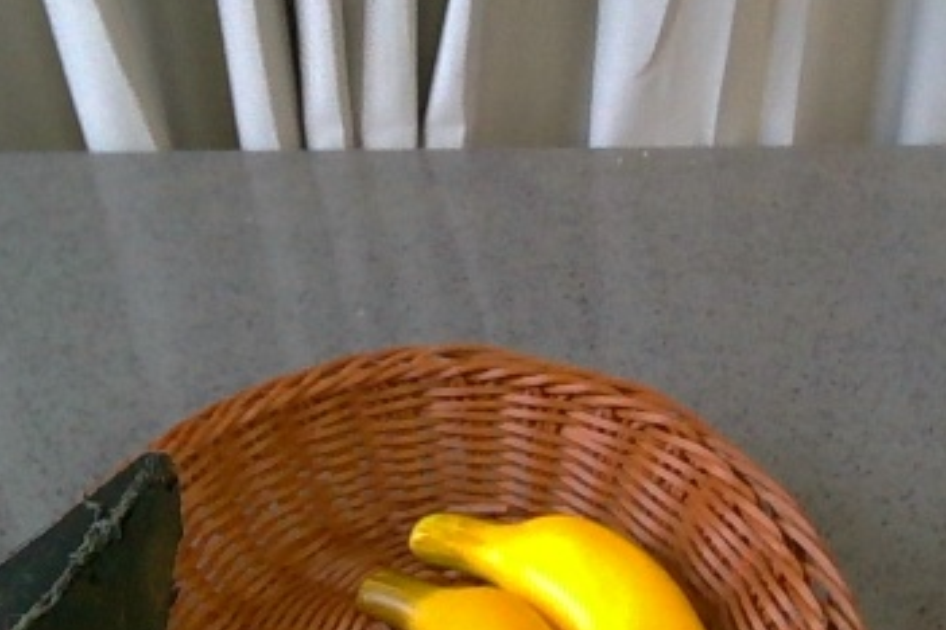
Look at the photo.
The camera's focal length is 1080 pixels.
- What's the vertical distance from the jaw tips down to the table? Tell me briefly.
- The fingertips are 23.5 cm off the table.
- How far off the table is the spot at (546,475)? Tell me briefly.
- Relative to the table, the height of the spot at (546,475) is 3.4 cm.
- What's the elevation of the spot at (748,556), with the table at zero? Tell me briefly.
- Relative to the table, the height of the spot at (748,556) is 5.2 cm.
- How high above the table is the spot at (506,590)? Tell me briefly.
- Measured up from the table, the spot at (506,590) is at 3.6 cm.
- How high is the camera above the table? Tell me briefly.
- The lens's height over the table is 31.0 cm.
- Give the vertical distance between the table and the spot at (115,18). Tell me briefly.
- Measured up from the table, the spot at (115,18) is at 8.6 cm.
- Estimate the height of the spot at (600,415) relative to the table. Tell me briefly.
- The spot at (600,415) is 6.1 cm above the table.
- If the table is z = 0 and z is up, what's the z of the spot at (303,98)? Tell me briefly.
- The spot at (303,98) is 2.8 cm above the table.
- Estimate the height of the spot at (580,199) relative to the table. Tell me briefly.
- The spot at (580,199) is 0.0 cm above the table.
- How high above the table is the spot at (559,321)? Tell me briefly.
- Measured up from the table, the spot at (559,321) is at 0.0 cm.
